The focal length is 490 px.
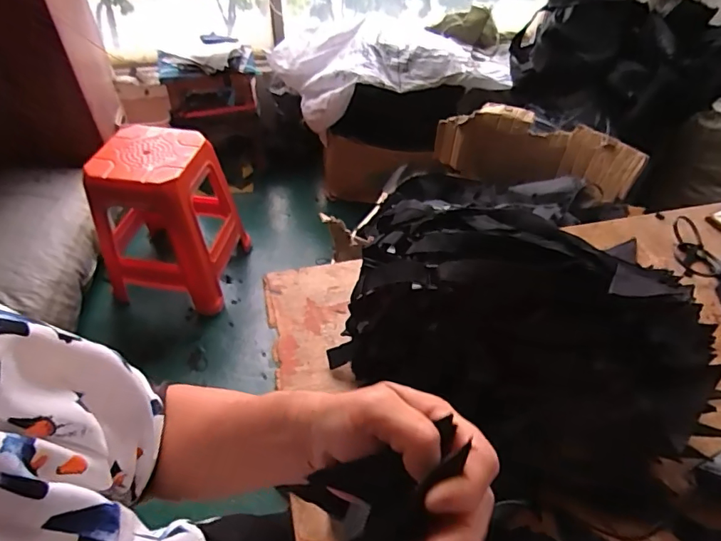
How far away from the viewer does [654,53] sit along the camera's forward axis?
134.8cm

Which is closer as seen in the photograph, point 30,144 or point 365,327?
point 365,327

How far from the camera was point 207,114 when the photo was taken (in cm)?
178.1

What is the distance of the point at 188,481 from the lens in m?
0.340

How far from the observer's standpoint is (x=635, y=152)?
3.612 feet

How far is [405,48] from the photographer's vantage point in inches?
60.08

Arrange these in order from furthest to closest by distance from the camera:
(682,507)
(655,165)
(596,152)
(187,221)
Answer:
1. (655,165)
2. (187,221)
3. (596,152)
4. (682,507)

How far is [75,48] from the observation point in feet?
5.310

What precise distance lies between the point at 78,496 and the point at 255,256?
57.59 inches

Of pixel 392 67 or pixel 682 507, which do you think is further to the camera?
pixel 392 67

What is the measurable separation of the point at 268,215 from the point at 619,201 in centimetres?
115.1

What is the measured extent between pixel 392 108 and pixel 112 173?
0.911 meters

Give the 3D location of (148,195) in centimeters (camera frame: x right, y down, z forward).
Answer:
(-53.8, -19.1, 123.4)

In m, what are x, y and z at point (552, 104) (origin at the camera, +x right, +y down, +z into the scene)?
(0.570, -0.494, 1.444)

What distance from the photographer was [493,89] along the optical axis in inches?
62.12

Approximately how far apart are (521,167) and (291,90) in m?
0.897

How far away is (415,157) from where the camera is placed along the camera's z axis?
1561mm

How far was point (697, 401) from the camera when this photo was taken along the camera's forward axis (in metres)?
0.478

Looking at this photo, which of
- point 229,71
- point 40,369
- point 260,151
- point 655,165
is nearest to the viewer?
point 40,369

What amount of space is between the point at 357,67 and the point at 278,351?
3.754 ft

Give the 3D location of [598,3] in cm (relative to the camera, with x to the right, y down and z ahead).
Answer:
(68.4, -76.8, 139.6)

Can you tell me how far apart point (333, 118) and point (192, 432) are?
1.412 metres
